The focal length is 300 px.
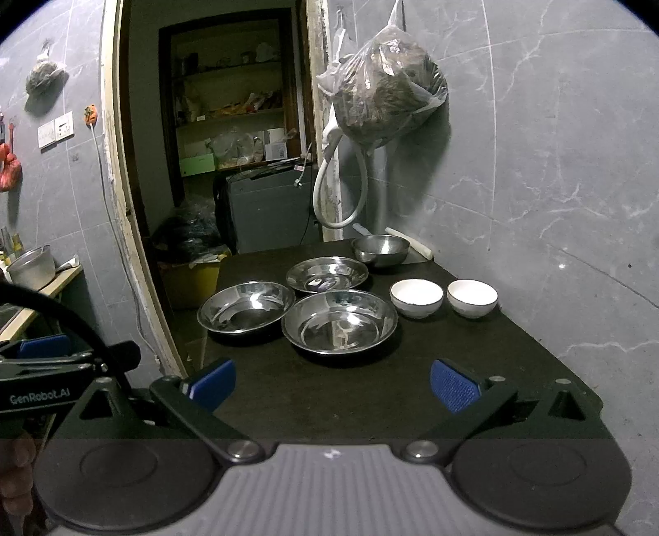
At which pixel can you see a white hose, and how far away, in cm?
(342, 193), 104.0 cm

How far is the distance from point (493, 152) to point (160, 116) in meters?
2.224

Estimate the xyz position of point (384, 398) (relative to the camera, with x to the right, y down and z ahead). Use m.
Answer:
(0.061, 0.130, 0.337)

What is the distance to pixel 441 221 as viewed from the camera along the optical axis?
0.627 metres

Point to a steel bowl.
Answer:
(381,249)

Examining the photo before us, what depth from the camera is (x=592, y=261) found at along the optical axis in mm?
281

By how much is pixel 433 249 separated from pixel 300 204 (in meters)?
0.841

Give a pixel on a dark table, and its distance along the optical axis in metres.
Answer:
(354, 387), 0.356 metres

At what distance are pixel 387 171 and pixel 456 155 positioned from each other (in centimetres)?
33.5

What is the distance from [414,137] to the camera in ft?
2.127

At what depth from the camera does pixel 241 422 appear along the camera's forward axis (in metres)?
0.311

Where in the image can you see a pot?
(31, 268)

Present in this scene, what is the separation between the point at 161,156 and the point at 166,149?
6.3 cm

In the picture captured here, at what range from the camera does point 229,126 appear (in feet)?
6.287

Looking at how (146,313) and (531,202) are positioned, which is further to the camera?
(146,313)

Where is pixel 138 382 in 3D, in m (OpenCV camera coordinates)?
(-0.880, 0.434, 1.138)

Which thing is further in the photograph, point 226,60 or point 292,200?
point 226,60

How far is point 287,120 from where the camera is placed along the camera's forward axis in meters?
1.968

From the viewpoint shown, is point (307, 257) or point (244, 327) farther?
point (307, 257)

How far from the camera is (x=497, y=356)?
0.378 meters

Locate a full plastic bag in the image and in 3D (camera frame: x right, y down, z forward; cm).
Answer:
[387,97], at (10.6, -36.5, 50.0)

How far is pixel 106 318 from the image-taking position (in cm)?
97.6
